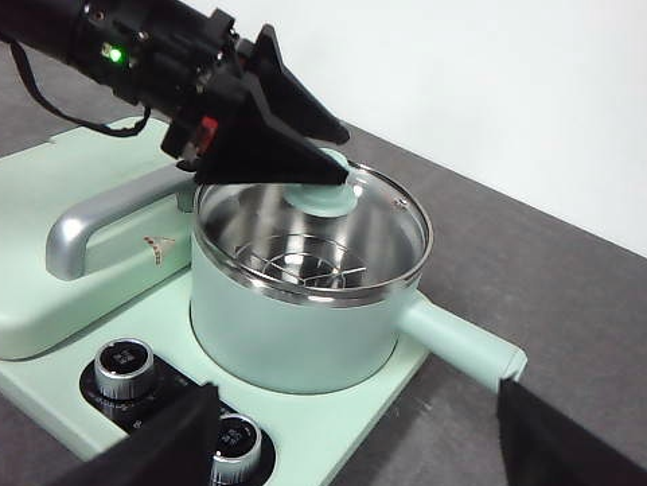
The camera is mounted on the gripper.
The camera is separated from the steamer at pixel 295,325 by 35.6 centimeters.
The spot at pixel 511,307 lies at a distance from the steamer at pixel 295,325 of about 31.0 centimeters.
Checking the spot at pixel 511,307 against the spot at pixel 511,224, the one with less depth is the spot at pixel 511,307.
